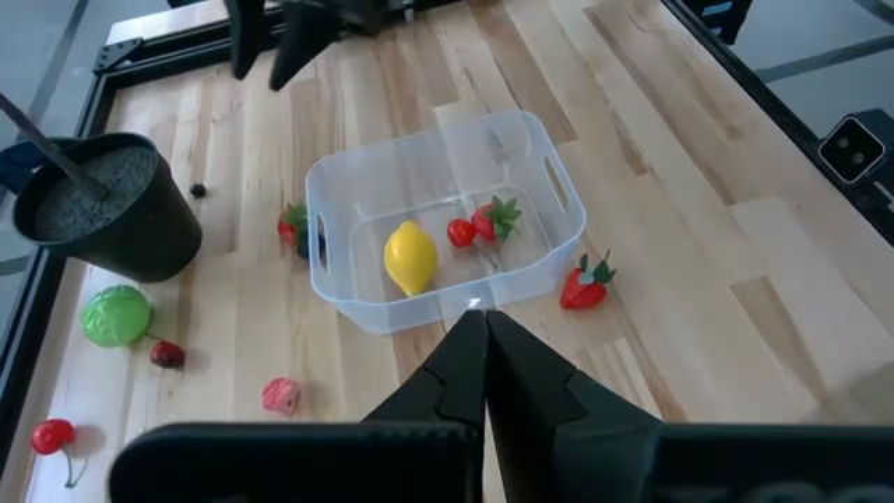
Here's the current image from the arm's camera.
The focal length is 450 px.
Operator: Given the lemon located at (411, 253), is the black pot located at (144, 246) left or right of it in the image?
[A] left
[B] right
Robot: A
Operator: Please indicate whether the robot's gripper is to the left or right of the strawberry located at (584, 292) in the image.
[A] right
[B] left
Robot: B
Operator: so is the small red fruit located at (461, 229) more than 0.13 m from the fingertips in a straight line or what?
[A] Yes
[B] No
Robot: A
